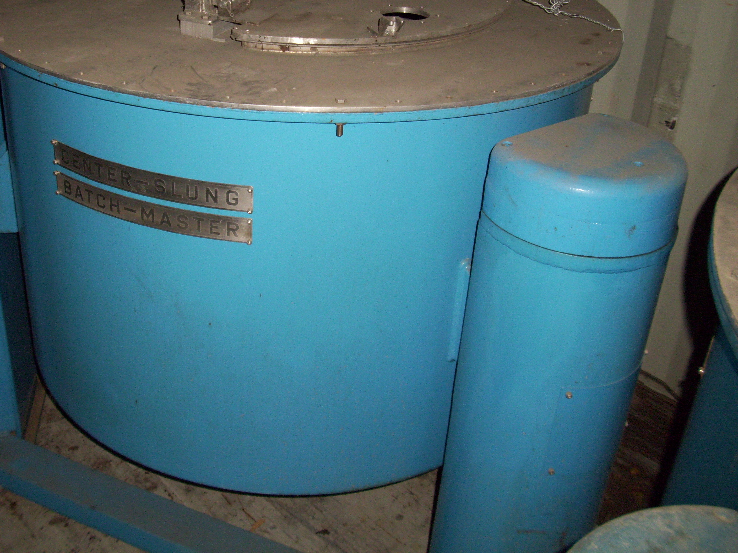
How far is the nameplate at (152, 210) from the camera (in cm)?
136.1
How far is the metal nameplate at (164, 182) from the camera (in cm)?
133.3
